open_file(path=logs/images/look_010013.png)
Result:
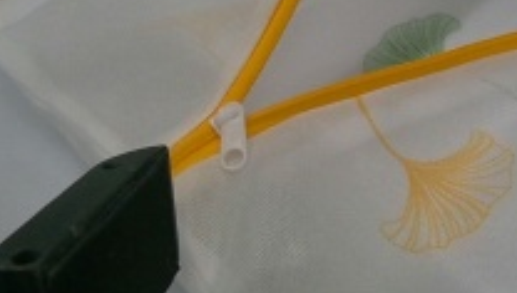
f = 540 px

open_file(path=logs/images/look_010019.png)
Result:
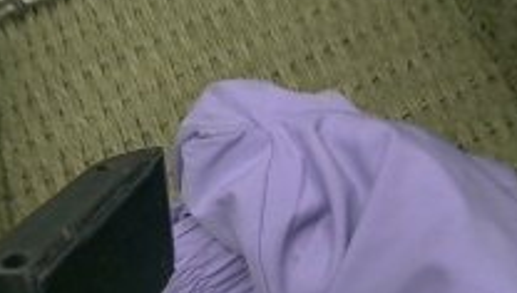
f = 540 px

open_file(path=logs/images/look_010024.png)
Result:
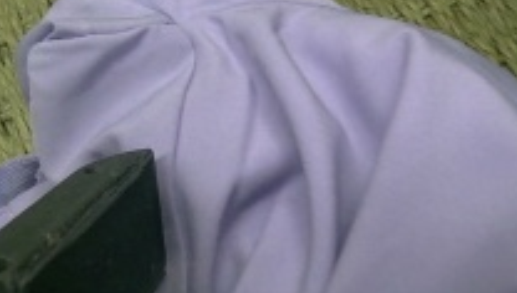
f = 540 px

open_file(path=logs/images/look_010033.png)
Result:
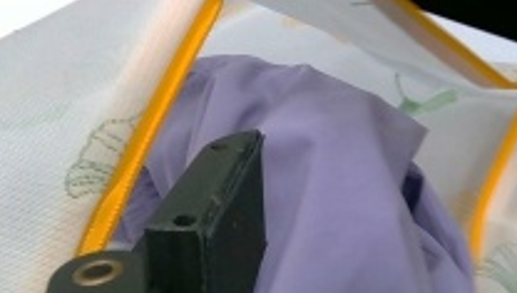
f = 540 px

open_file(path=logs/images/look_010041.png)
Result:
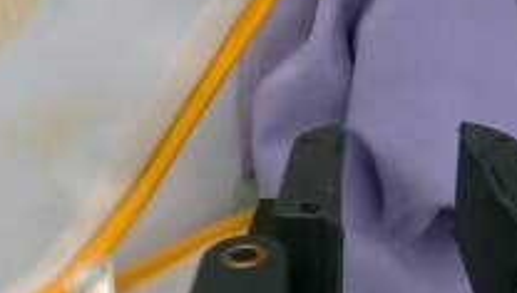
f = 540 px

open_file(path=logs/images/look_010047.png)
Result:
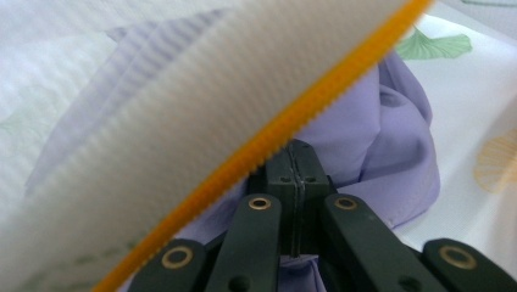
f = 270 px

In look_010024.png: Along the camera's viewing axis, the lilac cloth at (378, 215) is eight centimetres out.
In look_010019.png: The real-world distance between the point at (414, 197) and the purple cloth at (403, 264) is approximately two centimetres.
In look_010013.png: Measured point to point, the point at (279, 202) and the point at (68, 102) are ten centimetres apart.
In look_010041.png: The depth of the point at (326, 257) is seven centimetres.
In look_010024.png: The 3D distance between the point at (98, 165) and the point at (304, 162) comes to three centimetres.
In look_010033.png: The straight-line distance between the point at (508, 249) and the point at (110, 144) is eighteen centimetres.
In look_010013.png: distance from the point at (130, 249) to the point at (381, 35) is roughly sixteen centimetres
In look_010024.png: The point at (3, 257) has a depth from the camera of seven centimetres.
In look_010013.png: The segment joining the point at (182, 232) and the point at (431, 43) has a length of twelve centimetres.
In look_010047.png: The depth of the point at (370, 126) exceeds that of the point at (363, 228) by four centimetres.
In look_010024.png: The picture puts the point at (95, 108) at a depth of ten centimetres.
